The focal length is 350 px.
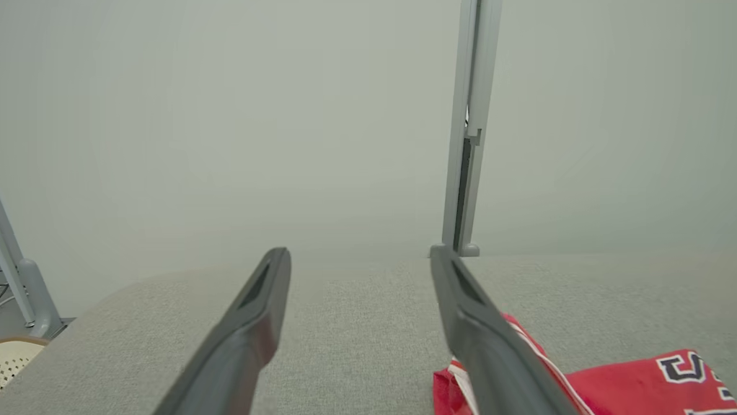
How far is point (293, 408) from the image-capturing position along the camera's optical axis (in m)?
0.259

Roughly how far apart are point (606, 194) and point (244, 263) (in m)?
0.868

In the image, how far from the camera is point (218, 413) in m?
0.058

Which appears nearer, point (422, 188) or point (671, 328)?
point (671, 328)

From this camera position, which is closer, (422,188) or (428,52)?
(428,52)

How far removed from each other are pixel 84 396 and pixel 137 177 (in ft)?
1.921

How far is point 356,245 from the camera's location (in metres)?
0.841

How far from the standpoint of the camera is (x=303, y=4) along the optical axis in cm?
67.4

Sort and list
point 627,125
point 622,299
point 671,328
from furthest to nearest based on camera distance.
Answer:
point 627,125
point 622,299
point 671,328

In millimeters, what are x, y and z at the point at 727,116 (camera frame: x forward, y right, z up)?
(751, 794, 203)

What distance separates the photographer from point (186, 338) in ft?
1.121

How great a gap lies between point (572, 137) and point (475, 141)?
212mm

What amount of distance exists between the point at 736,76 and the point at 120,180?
133.7cm

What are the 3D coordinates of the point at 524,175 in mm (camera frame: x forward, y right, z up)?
(793, 351, 71)

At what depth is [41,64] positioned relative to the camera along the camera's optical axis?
2.199 ft

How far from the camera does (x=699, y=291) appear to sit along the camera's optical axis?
0.400 meters

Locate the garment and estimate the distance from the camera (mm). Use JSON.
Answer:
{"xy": [628, 405], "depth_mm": 208}

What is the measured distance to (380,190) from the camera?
80.0cm
